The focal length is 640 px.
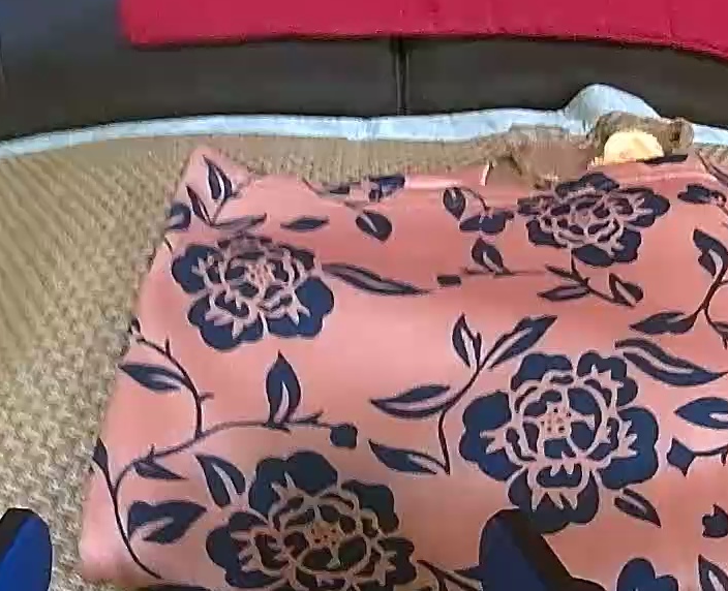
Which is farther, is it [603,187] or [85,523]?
[603,187]

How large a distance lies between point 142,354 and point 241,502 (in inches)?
3.22

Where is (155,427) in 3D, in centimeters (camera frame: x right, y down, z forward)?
(-8.3, 5.3, 24.3)

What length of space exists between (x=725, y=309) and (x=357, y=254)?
0.175 m

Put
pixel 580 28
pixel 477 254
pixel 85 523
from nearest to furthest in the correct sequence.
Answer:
pixel 85 523 < pixel 477 254 < pixel 580 28

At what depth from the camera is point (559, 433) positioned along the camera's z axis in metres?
0.232

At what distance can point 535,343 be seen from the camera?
0.257 meters

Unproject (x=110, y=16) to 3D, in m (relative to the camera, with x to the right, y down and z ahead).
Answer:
(-0.202, -0.238, 0.467)

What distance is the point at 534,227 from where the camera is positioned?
12.44 inches

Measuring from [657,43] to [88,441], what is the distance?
48.7 cm

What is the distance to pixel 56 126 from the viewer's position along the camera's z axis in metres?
0.514

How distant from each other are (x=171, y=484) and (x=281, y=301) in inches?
3.83

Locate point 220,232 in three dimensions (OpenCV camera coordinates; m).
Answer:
(-0.073, -0.033, 0.324)

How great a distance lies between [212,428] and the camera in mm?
245

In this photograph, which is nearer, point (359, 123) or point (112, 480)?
point (112, 480)

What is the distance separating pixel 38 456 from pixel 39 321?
8.7 cm

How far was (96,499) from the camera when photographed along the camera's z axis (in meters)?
0.221

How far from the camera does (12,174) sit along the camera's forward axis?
0.431 meters

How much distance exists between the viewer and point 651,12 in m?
0.438

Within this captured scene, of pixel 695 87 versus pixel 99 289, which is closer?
pixel 99 289

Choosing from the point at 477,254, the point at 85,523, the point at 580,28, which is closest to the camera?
the point at 85,523

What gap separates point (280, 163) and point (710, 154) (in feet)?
1.136

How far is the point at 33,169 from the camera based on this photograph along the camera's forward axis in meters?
0.430
